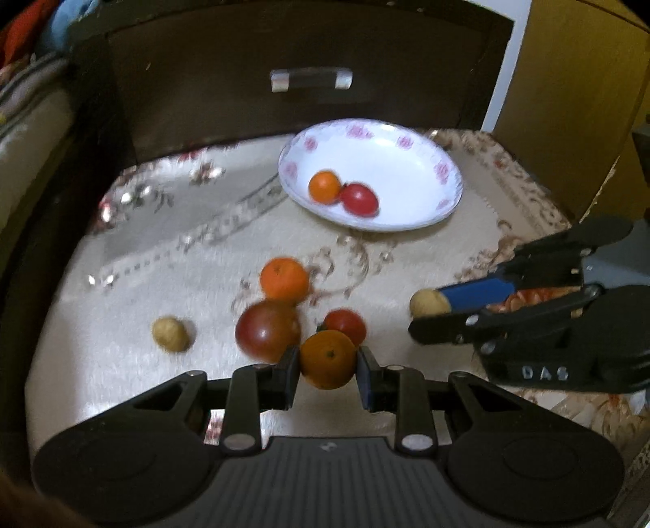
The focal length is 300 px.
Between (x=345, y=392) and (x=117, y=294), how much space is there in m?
0.200

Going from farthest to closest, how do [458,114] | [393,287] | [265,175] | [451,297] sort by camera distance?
1. [458,114]
2. [265,175]
3. [393,287]
4. [451,297]

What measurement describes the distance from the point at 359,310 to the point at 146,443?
185 millimetres

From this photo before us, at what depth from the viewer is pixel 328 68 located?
11.10 inches

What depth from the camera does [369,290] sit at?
0.771 ft

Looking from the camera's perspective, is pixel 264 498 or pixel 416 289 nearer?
pixel 264 498

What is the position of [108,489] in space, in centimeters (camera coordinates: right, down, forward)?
(-4.3, 4.0, 3.6)

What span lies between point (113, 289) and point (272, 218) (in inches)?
6.30

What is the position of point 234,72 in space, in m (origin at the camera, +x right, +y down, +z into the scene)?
(-0.101, -0.229, 0.261)

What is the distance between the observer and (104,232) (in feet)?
0.807

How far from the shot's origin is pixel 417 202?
283 mm

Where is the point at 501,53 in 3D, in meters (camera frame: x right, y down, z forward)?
(0.243, -0.318, 0.274)

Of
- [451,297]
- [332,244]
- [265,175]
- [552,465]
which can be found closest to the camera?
[552,465]

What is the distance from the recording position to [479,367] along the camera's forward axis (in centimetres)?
19.9

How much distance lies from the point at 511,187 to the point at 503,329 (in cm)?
29.8

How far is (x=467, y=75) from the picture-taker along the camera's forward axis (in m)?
0.307

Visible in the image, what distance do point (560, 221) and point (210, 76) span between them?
17.73 inches

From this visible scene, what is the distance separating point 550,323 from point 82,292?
12.79 inches

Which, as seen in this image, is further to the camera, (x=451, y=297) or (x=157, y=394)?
(x=451, y=297)

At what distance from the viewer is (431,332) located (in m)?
0.164

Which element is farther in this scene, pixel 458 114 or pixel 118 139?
pixel 458 114

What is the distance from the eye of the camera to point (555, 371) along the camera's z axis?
3.58 inches

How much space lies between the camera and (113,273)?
22.1 cm
